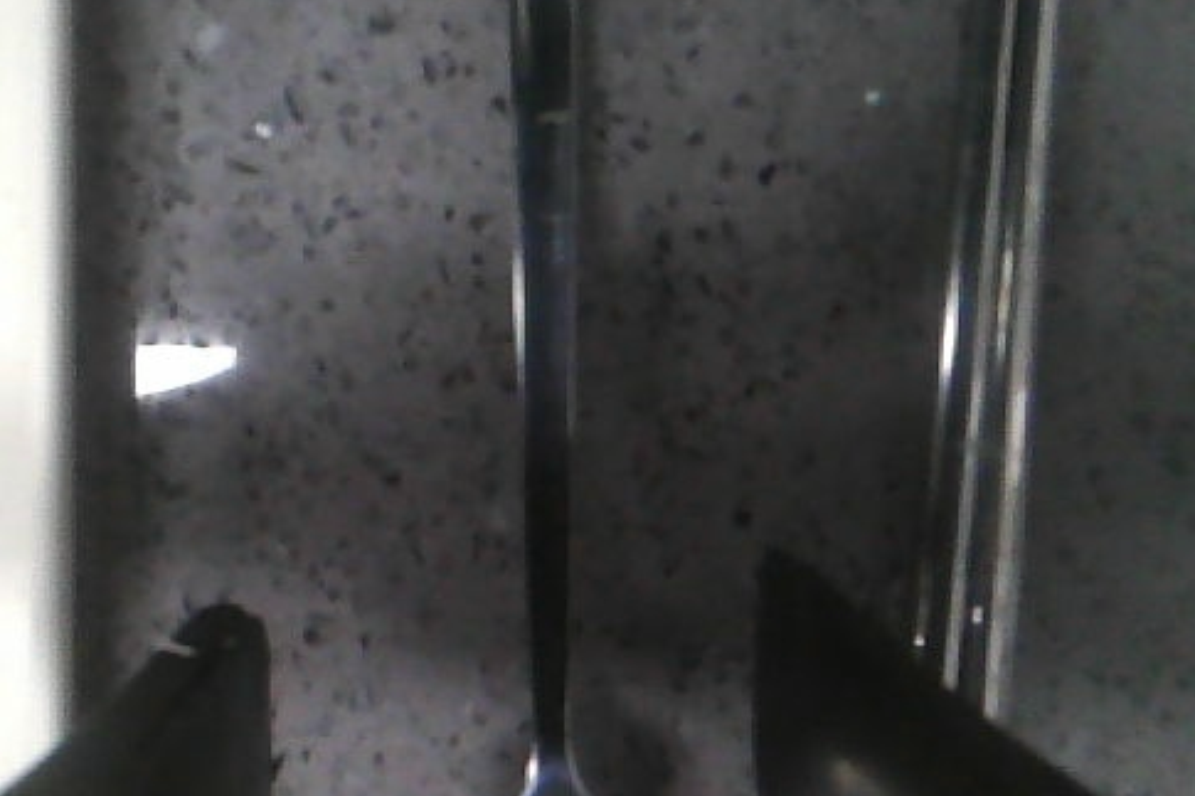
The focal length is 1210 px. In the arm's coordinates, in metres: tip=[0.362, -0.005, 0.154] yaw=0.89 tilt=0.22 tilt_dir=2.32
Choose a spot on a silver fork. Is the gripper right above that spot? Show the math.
Silver fork: at (548, 410)
Going straight down, the gripper lands at: (516, 576)
Error right in the image ≈ 0.004 m
Error up in the image ≈ 0.022 m
Image right, in the arm's axes = (cos(yaw), sin(yaw)) = (cos(0.89), sin(0.89)) = (0.629, 0.777)
Image up, in the arm's axes = (-sin(yaw), cos(yaw)) = (-0.777, 0.629)
Move = error right × image right + error up × image up = 0.004 × (0.629, 0.777) + 0.022 × (-0.777, 0.629) = (-0.015, 0.017) m
Goal = tip + move = (0.362, -0.005) + (-0.015, 0.017) = (0.347, 0.012) m
Length of the move = √((-0.015)² + 0.017²) = 0.023 m
Lined up (within 0.02 m)? 0.023 ≥ 0.02, so no
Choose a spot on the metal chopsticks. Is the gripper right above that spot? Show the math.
Metal chopsticks: at (999, 235)
Going straight down, the gripper lands at: (516, 576)
Error right in the image ≈ 0.058 m
Error up in the image ≈ 0.041 m
Image right, in the arm's axes = (cos(yaw), sin(yaw)) = (cos(0.89), sin(0.89)) = (0.629, 0.777)
Image up, in the arm's axes = (-sin(yaw), cos(yaw)) = (-0.777, 0.629)
Move = error right × image right + error up × image up = 0.058 × (0.629, 0.777) + 0.041 × (-0.777, 0.629) = (0.005, 0.071) m
Goal = tip + move = (0.362, -0.005) + (0.005, 0.071) = (0.367, 0.066) m
Length of the move = √(0.005² + 0.071²) = 0.071 m
Lined up (within 0.02 m)? 0.071 ≥ 0.02, so no
